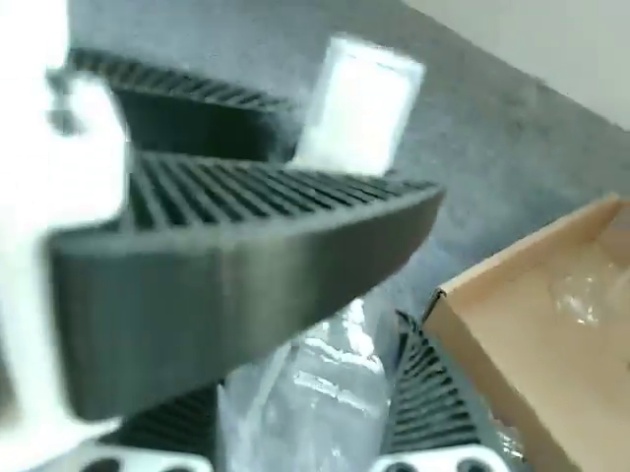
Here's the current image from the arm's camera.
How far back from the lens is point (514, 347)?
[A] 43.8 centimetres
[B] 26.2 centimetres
B
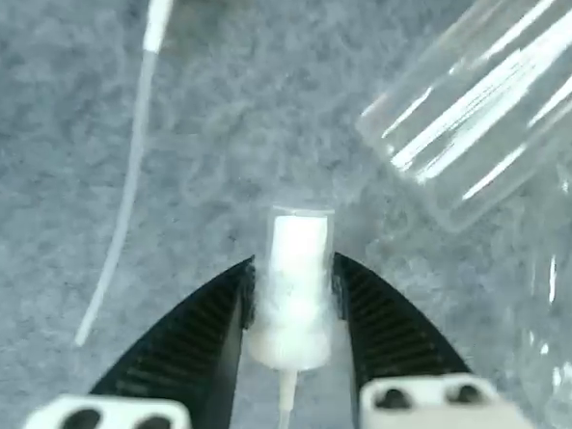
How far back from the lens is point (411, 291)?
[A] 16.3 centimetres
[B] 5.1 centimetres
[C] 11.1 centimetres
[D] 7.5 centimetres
A
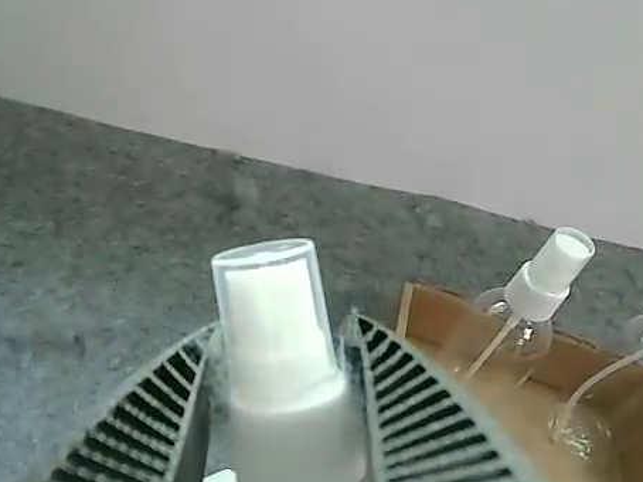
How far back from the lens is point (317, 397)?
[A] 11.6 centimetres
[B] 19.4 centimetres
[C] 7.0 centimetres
A
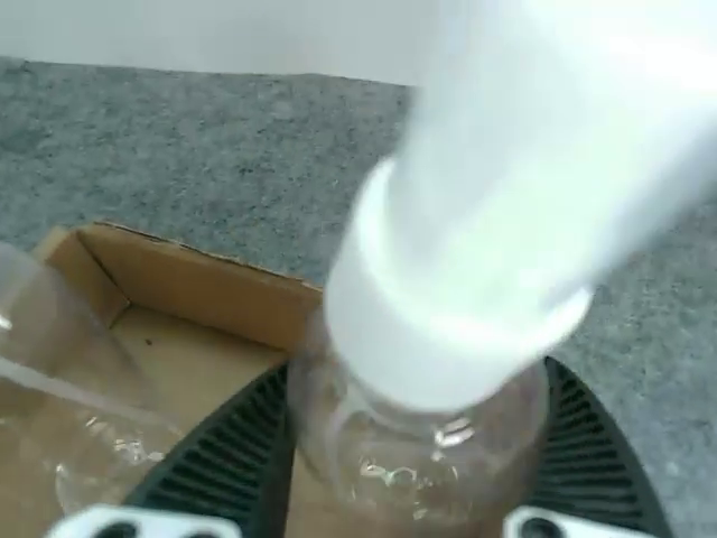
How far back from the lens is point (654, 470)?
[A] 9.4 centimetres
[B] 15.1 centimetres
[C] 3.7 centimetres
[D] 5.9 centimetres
B
